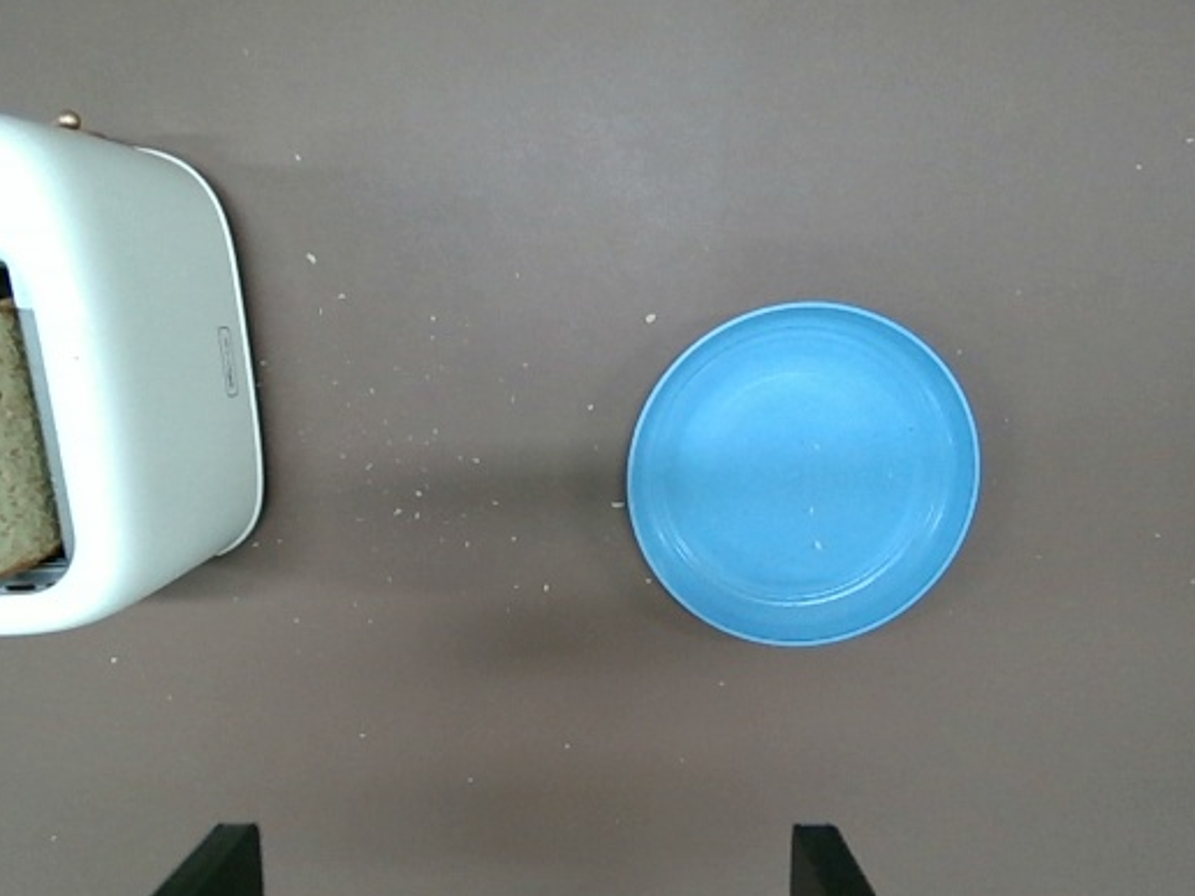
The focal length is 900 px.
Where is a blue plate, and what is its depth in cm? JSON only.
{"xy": [802, 448], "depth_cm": 52.1}
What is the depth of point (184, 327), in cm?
43.5
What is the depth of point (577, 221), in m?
0.50
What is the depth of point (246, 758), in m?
0.59
